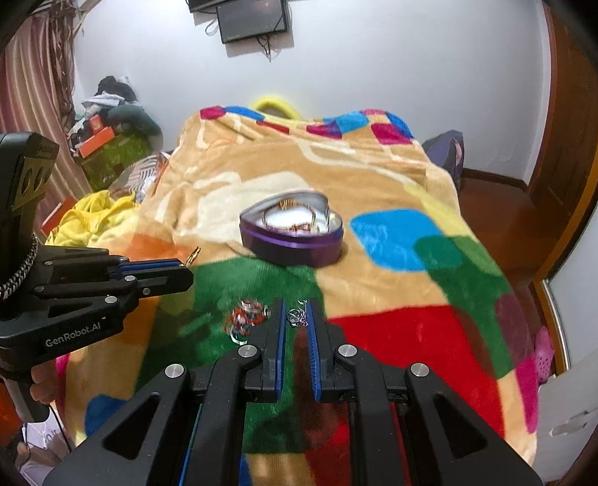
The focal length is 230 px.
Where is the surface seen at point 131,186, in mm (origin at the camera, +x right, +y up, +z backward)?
(-799, 279, -895)

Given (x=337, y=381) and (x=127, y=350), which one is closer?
(x=337, y=381)

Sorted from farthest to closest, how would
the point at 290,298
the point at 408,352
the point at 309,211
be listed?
the point at 309,211 > the point at 290,298 > the point at 408,352

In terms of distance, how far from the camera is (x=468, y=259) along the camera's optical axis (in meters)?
0.206

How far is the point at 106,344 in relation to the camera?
0.134m

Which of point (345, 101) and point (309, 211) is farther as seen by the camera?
point (345, 101)

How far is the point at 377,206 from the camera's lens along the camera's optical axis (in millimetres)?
277

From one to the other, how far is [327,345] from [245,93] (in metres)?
1.555

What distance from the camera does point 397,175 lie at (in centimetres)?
40.4

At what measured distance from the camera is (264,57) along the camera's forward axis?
3.470 ft

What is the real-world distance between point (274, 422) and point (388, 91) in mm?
1530

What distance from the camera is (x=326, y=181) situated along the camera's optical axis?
0.339m

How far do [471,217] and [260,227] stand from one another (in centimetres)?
138.4

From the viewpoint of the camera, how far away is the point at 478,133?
3.720 feet

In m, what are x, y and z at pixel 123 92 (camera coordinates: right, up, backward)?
(-1.285, 1.137, -1.090)

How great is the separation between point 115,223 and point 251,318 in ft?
1.844

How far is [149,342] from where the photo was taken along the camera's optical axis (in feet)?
0.498

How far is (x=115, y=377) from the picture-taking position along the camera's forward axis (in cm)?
11.7

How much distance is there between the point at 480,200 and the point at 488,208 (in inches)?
3.19

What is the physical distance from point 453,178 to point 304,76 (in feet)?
3.445

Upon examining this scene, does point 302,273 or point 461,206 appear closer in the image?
point 302,273

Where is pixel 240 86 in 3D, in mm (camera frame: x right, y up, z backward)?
(-356, 986, -1206)

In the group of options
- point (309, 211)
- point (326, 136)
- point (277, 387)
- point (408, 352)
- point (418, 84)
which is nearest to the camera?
point (277, 387)
